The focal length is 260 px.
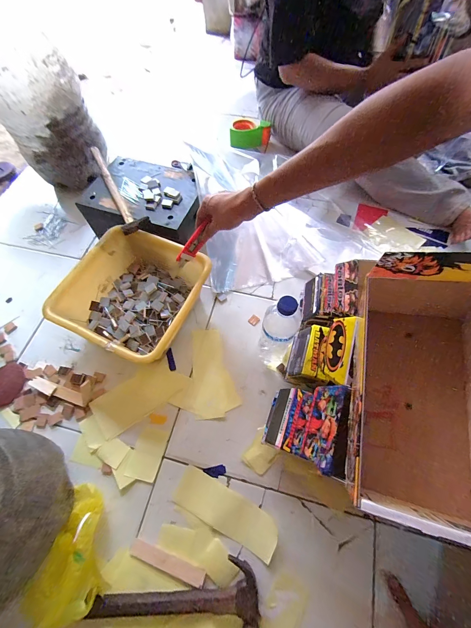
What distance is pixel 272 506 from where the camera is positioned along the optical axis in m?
0.481

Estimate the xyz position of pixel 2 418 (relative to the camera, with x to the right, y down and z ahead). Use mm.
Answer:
(-486, 219, 548)

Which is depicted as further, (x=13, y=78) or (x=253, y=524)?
(x=13, y=78)

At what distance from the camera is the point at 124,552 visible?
0.445 meters

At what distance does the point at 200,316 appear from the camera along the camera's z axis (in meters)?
0.638

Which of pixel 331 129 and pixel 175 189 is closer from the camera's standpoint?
pixel 331 129

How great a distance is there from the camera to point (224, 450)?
1.696 ft

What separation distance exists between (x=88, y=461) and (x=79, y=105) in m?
0.862

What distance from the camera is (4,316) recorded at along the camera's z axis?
0.647 metres

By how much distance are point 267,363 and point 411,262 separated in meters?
0.354

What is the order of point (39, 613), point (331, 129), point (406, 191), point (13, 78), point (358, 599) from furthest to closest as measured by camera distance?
point (406, 191), point (13, 78), point (358, 599), point (39, 613), point (331, 129)

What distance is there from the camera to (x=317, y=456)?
36.3 centimetres

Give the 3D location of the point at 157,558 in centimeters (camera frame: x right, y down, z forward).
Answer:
(-13.3, 41.6, 44.8)

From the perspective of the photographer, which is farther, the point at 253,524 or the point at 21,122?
the point at 21,122

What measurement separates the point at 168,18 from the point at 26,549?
2.246m

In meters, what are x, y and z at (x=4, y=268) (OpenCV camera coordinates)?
(-0.624, -0.123, 0.710)

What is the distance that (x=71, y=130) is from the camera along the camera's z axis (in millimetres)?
712

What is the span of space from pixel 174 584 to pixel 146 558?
0.201ft

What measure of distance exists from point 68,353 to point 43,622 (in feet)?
1.409

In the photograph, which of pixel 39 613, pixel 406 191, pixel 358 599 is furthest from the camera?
pixel 406 191

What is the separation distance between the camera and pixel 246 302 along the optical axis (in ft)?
2.188

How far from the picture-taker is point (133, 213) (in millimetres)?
615

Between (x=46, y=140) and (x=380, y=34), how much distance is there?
39.80 inches
